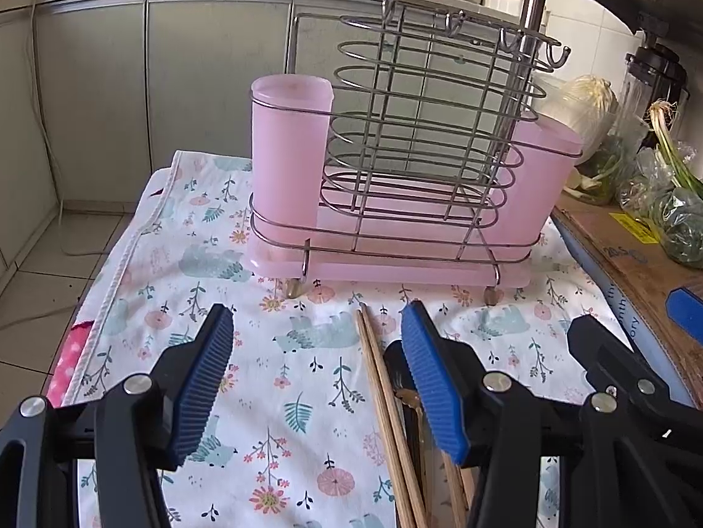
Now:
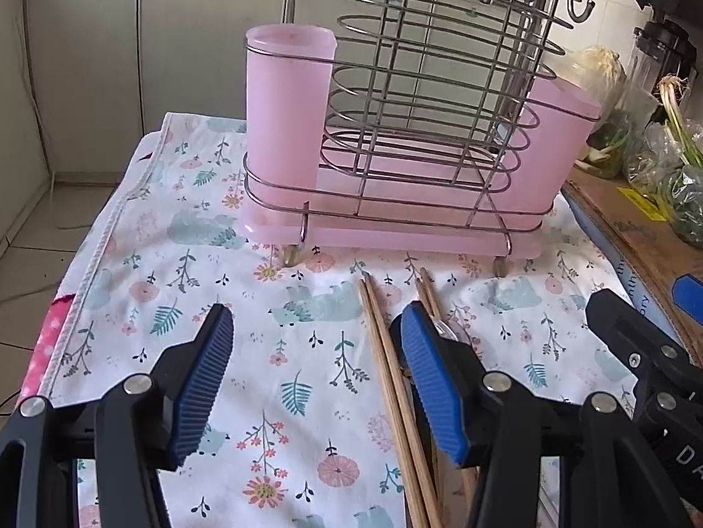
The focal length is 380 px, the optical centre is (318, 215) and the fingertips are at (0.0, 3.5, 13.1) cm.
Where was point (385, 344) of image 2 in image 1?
[379, 369]
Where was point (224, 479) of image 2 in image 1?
[232, 489]
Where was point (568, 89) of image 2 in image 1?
[553, 127]
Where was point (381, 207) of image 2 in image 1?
[377, 243]
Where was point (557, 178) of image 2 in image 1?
[542, 212]
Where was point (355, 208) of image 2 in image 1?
[352, 244]
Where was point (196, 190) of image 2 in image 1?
[205, 226]
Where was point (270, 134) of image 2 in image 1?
[273, 178]
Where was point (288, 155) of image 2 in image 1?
[290, 196]
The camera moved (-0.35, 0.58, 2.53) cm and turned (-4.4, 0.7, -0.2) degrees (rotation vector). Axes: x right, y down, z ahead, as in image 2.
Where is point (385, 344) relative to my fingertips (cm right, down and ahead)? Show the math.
Match in image 1: (379, 369)
Lens distortion: too large to triangulate
Depth by eye ~ 22.8 cm
Right of the camera ~ 4.2 cm
Down from the camera ~ 8.1 cm
From the fingertips = (right, down, depth) - fingertips = (4.2, 8.1, 22.8) - (0.0, 3.5, 13.1) = (4.2, 4.6, 9.7) cm
If I closed now, would that point be between the fingertips? no
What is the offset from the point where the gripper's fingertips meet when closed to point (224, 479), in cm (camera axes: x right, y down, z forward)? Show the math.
Match in image 1: (232, 489)
Lens distortion: too large to triangulate
Depth by eye ~ 15.8 cm
Right of the camera ~ -4.9 cm
Down from the camera ~ 13.7 cm
From the fingertips = (right, down, depth) - fingertips = (-4.9, 13.7, 15.8) - (0.0, 3.5, 13.1) = (-4.9, 10.2, 2.7) cm
If I closed now, would that point be between the fingertips? no
